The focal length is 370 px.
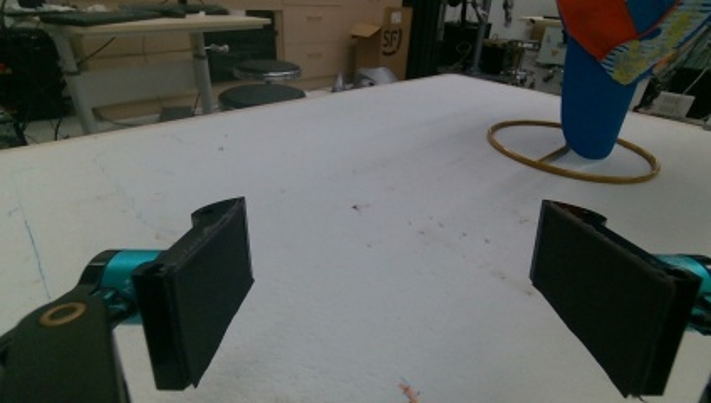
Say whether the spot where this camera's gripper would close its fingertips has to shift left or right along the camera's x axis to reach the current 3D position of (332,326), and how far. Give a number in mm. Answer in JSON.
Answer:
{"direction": "left", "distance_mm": 20}

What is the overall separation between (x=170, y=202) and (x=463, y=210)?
0.674 feet

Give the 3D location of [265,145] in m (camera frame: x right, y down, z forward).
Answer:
(-0.086, -0.054, 0.348)

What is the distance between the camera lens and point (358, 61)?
301.2cm

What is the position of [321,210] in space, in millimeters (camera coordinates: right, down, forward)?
(-24, 6, 250)

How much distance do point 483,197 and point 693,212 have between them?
159 millimetres

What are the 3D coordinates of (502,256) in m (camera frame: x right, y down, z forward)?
(0.087, 0.033, 0.217)

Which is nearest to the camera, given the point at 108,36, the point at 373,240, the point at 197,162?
the point at 373,240

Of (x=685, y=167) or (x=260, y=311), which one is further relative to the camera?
(x=685, y=167)

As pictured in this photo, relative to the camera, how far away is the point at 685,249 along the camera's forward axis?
0.232 metres

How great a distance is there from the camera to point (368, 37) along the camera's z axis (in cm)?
285.9

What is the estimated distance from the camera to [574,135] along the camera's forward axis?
343mm

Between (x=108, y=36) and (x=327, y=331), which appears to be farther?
(x=108, y=36)

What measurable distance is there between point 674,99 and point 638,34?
283.9cm

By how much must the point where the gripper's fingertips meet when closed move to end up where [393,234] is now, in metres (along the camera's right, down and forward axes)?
(0.014, 0.013, 0.117)

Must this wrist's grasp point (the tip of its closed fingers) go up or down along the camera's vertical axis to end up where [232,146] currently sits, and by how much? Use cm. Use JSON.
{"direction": "up", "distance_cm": 5.8}

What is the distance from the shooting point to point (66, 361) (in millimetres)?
49

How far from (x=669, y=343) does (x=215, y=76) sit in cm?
259.2

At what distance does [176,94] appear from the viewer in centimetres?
228.4

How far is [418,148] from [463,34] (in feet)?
11.456

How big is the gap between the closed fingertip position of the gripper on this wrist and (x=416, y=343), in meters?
0.074

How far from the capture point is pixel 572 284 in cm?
8.3

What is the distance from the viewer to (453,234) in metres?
0.234

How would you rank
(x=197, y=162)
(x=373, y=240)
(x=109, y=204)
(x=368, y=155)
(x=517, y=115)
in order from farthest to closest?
(x=517, y=115) → (x=368, y=155) → (x=197, y=162) → (x=109, y=204) → (x=373, y=240)

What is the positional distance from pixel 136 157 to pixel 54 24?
3.794 feet

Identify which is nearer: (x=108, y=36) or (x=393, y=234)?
(x=393, y=234)

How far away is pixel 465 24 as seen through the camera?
3.330 meters
